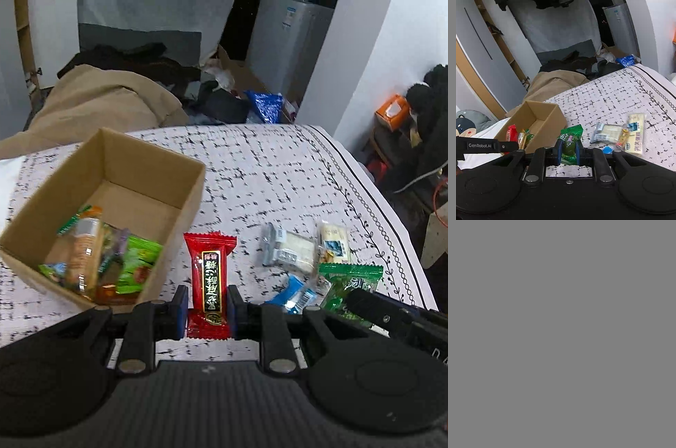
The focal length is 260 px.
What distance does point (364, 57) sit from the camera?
2.071ft

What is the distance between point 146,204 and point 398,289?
0.435 m

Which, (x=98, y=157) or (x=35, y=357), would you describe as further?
(x=98, y=157)

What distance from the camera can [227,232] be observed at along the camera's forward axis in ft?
1.211

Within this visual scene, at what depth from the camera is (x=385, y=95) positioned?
76.6 cm

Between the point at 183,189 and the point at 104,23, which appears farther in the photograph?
the point at 104,23

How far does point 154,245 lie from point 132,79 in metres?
0.718

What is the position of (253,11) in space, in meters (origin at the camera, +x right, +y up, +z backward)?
(0.239, 1.516, -1.345)

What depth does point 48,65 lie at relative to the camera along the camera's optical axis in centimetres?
115.6

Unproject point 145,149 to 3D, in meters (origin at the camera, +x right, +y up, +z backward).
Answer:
(-0.098, 0.094, -0.302)

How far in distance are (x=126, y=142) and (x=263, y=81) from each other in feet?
4.484

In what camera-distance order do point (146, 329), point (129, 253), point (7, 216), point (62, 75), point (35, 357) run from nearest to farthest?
point (35, 357) < point (146, 329) < point (129, 253) < point (7, 216) < point (62, 75)

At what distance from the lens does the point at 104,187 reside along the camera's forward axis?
1.156ft

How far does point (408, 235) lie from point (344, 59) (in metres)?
0.687

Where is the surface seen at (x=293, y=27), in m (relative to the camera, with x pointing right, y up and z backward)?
(0.373, 1.001, -0.991)

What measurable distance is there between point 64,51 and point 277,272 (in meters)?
1.799

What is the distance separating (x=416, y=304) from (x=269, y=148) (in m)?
0.413

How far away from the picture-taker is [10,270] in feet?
0.830

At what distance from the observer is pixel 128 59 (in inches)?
47.46

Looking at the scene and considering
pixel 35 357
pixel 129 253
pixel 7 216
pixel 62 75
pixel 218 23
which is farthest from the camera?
pixel 218 23

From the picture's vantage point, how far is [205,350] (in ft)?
0.877

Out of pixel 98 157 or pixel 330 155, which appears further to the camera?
pixel 330 155

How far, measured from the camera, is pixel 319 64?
0.829 meters
